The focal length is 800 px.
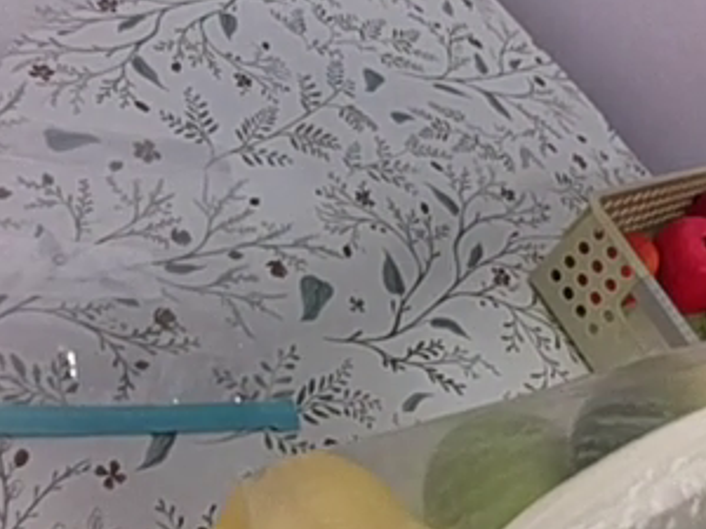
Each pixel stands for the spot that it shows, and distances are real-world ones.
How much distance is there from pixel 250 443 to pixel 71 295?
0.11 m

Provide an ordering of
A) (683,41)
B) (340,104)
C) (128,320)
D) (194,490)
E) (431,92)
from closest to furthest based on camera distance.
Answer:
(194,490) → (128,320) → (340,104) → (431,92) → (683,41)

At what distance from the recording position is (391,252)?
49.1cm

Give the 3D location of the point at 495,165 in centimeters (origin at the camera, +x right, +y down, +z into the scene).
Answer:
(10.9, -7.6, 60.6)

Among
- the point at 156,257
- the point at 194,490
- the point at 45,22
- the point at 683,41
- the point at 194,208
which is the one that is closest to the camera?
the point at 194,490

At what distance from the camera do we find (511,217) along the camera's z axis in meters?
0.58

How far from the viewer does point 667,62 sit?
2.476 feet

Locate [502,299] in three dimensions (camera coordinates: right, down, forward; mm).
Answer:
(97, 23, 514)

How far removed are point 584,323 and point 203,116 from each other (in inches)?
10.86

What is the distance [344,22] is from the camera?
62.8 centimetres

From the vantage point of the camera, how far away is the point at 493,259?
1.761ft

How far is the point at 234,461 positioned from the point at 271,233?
14.4 centimetres

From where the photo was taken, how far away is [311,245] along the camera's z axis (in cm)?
46.1

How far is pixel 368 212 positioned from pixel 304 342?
118mm

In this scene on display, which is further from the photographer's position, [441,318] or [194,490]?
[441,318]

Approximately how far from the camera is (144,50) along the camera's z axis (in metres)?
0.49

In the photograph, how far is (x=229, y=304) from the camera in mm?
406

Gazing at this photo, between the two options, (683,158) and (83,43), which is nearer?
(83,43)

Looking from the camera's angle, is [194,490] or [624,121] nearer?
[194,490]

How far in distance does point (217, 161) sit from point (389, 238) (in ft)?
0.38

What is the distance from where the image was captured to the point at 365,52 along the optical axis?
24.35 inches

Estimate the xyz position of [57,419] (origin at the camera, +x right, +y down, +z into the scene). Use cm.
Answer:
(-12.6, 6.6, 32.3)

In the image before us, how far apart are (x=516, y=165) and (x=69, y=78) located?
0.35 m
